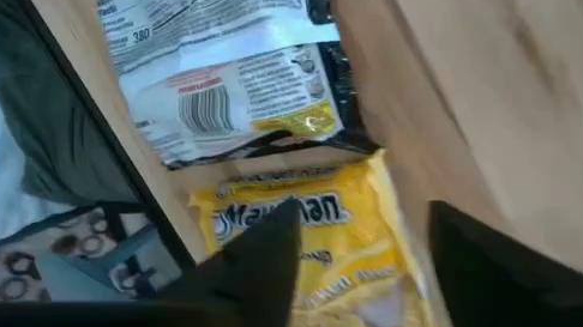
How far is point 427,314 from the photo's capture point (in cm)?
20.7

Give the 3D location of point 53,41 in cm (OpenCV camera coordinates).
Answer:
(-16.9, -8.8, 29.0)

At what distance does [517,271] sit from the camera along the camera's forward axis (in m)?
0.064

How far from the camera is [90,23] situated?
0.263m

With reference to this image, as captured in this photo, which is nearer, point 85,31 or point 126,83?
point 126,83

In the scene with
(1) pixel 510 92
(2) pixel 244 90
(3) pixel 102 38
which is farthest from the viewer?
(3) pixel 102 38

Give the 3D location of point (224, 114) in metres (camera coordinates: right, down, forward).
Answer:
(-0.030, -0.023, 0.185)

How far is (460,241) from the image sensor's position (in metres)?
0.080

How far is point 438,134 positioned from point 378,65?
0.041 metres

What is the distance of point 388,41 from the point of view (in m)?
0.164

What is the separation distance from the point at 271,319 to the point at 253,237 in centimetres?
1.6

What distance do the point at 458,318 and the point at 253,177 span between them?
6.53 inches

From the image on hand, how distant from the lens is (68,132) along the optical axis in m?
0.330

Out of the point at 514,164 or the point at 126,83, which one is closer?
the point at 514,164

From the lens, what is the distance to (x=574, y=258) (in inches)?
6.23

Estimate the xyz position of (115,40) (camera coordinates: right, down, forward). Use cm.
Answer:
(-8.9, -6.3, 20.5)

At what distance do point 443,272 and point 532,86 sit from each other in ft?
0.310

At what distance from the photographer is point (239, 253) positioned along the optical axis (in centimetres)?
7.5

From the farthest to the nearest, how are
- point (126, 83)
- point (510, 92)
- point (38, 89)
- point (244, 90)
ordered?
1. point (38, 89)
2. point (126, 83)
3. point (244, 90)
4. point (510, 92)

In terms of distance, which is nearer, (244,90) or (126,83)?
(244,90)

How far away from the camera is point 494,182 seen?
0.164 metres

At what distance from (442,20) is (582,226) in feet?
0.340

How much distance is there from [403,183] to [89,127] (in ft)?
0.804
